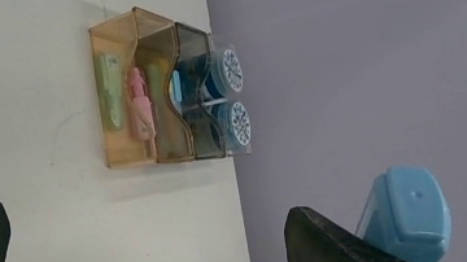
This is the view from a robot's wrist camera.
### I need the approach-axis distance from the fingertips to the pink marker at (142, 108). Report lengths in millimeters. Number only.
328

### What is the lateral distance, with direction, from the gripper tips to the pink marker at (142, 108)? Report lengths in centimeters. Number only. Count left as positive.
2.1

